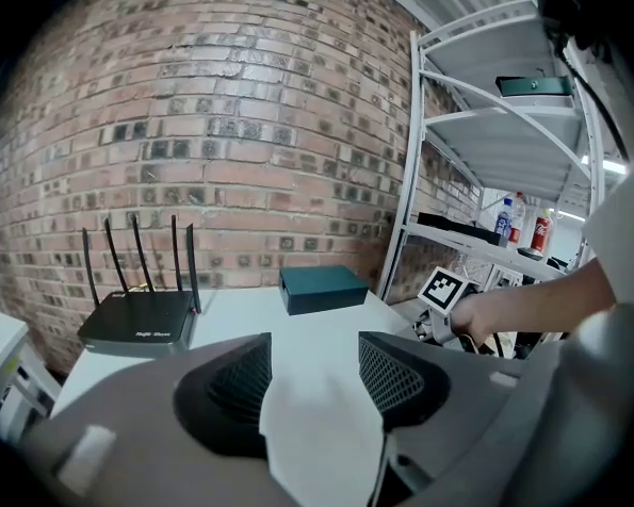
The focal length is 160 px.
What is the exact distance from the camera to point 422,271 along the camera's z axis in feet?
2.861

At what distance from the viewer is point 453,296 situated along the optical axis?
0.192 meters

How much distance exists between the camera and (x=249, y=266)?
1.533 ft

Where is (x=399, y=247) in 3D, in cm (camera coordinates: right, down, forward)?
(33.0, -2.5, 60.5)

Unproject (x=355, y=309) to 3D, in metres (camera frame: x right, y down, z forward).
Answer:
(0.114, 0.167, 0.456)

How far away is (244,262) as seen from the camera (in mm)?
457

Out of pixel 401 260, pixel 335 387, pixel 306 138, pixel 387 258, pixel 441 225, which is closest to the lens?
pixel 335 387

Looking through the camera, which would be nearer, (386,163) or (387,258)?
(386,163)

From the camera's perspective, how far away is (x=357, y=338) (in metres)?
0.347

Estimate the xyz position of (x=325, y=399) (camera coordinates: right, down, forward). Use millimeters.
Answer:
(13, 236, 203)

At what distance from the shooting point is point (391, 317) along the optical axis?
17.03 inches

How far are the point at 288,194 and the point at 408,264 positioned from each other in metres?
0.701

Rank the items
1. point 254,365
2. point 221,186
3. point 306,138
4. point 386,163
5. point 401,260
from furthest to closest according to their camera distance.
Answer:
point 401,260
point 386,163
point 306,138
point 221,186
point 254,365

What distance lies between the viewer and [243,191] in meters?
0.395

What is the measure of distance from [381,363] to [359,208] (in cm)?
54.4

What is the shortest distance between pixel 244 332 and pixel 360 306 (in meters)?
0.337

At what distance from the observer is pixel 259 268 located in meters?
0.481

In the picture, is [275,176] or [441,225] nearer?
[275,176]

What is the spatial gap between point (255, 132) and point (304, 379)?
1.873 feet

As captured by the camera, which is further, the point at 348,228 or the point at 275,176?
the point at 348,228

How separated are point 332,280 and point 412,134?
62.3 cm

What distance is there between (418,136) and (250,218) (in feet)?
2.216

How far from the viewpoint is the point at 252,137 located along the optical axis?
357 mm
